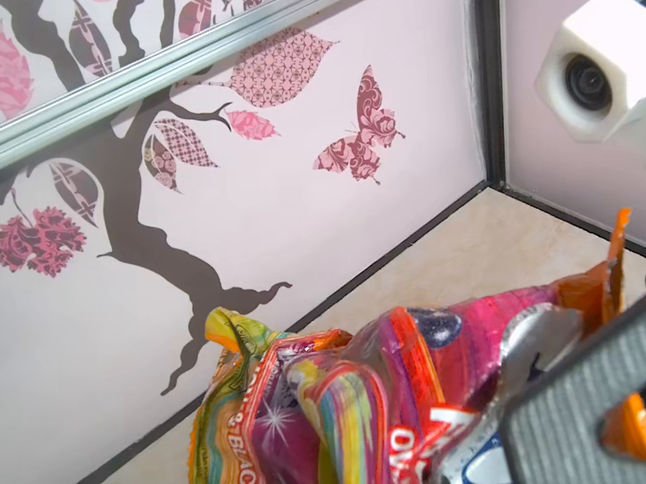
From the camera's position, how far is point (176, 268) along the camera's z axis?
64.9cm

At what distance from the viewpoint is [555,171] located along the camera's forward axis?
75.4cm

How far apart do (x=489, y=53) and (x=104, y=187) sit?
0.64m

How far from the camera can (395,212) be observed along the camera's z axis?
823mm

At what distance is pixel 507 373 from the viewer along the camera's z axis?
8.6cm

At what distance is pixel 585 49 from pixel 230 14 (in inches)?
20.33

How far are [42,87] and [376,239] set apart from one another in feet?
1.74

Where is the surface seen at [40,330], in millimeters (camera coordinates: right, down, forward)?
(-350, 107, 590)

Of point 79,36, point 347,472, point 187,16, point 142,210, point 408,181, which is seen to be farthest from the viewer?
point 408,181

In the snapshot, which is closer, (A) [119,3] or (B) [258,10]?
(A) [119,3]

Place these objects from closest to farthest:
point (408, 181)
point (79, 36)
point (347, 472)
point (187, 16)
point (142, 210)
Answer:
point (347, 472) < point (79, 36) < point (187, 16) < point (142, 210) < point (408, 181)

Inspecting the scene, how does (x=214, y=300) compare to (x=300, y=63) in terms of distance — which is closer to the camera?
(x=300, y=63)

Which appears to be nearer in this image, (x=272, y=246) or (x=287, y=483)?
(x=287, y=483)

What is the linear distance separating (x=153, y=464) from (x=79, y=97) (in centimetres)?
46.5

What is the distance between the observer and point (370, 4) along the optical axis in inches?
25.14

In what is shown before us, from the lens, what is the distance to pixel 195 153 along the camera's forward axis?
602mm

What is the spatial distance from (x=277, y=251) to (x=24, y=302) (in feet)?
1.07

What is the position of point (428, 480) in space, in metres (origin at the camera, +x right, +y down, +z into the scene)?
(0.021, 0.045, 0.080)

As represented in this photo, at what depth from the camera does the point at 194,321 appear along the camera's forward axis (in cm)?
69.1

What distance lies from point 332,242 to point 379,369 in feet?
2.24

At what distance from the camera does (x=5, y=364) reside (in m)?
0.58

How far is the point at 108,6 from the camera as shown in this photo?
0.50 meters

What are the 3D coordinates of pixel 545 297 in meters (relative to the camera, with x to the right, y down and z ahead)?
(0.054, 0.012, 0.094)
